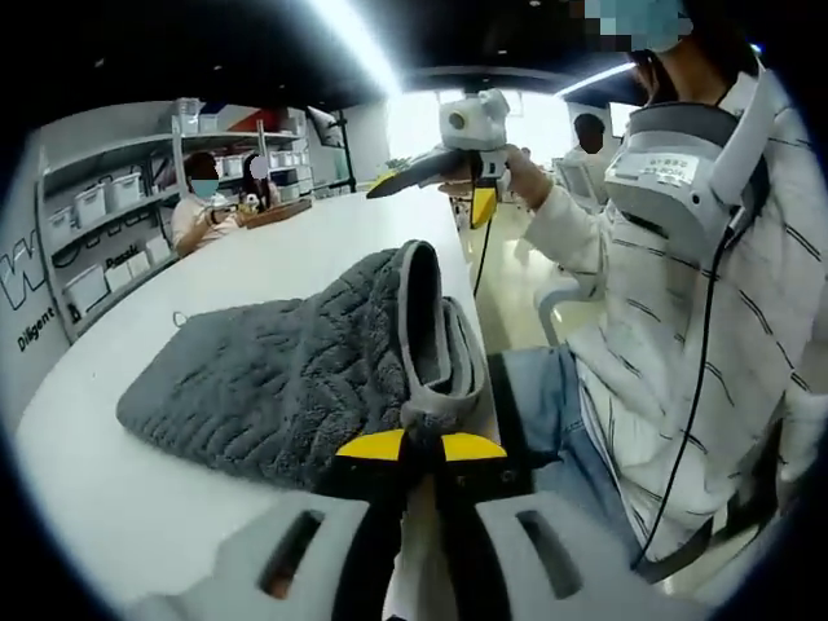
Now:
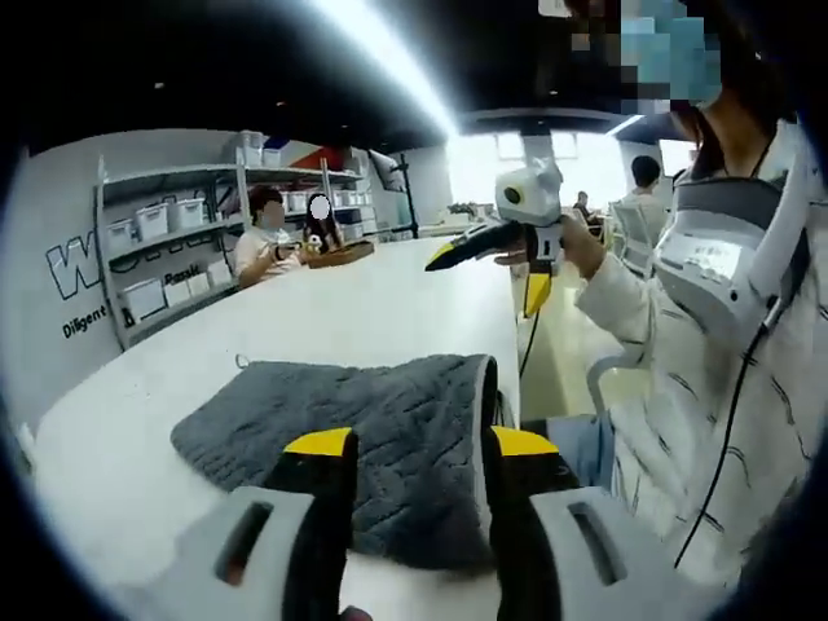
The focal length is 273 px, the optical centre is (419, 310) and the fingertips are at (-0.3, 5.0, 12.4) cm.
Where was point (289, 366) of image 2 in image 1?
[229, 312]
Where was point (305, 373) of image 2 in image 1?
[248, 313]
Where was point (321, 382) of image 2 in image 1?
[265, 315]
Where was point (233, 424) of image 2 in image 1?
[177, 379]
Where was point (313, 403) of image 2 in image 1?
[258, 336]
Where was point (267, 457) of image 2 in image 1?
[215, 401]
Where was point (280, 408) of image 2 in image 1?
[224, 350]
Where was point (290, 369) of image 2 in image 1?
[231, 313]
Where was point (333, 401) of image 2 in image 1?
[279, 331]
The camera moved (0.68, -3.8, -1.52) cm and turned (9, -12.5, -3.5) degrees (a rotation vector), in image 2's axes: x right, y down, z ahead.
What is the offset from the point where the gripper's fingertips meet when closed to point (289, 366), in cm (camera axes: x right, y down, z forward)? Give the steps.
Match in image 1: (229, 312)
Lens distortion: too large to triangulate
Estimated depth ≈ 31.8 cm
Right of the camera ≈ -16.8 cm
Down from the camera ≈ 7.2 cm
From the fingertips = (right, down, depth) − fingertips = (-16.8, 7.2, 31.8) − (-0.3, 5.0, 12.4) = (-16.5, 2.2, 19.4) cm
Would the fingertips close on that exact spot? no
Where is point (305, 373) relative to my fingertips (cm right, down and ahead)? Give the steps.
Match in image 1: (248, 313)
Lens distortion: too large to triangulate
Estimated depth ≈ 29.6 cm
Right of the camera ≈ -13.4 cm
Down from the camera ≈ 7.4 cm
From the fingertips = (right, down, depth) − fingertips = (-13.4, 7.4, 29.6) − (-0.3, 5.0, 12.4) = (-13.1, 2.4, 17.2) cm
Would the fingertips close on that exact spot? no
